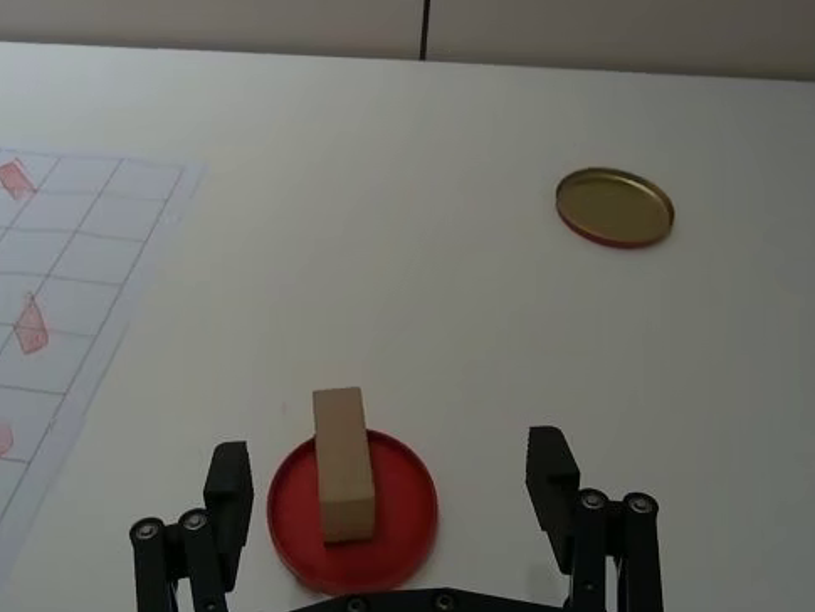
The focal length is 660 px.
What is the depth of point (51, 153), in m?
0.391
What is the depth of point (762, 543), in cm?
25.0
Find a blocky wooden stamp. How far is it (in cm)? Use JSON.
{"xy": [341, 461], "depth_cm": 22.7}
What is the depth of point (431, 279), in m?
0.336
